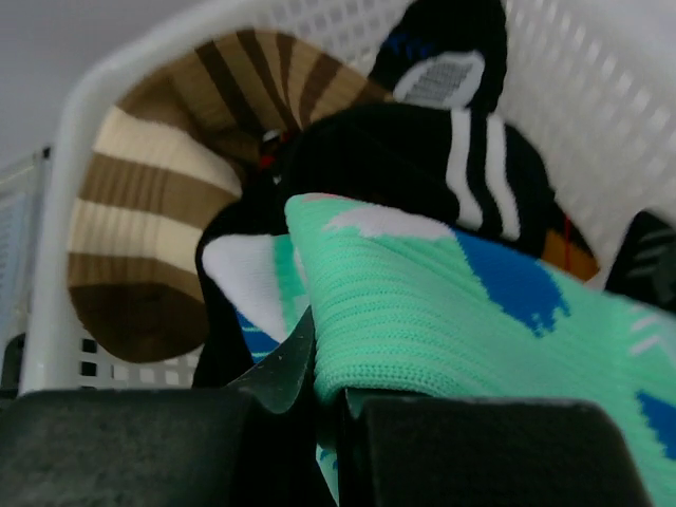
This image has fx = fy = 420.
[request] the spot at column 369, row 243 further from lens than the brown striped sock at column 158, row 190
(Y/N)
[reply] N
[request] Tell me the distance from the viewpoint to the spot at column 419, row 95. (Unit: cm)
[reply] 22.1 cm
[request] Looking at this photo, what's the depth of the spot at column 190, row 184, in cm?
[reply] 19.1 cm
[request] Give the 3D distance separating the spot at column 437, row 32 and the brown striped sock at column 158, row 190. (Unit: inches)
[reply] 7.0 in
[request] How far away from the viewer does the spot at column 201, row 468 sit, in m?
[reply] 0.030 m
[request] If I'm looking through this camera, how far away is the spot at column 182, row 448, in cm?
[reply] 3.1 cm
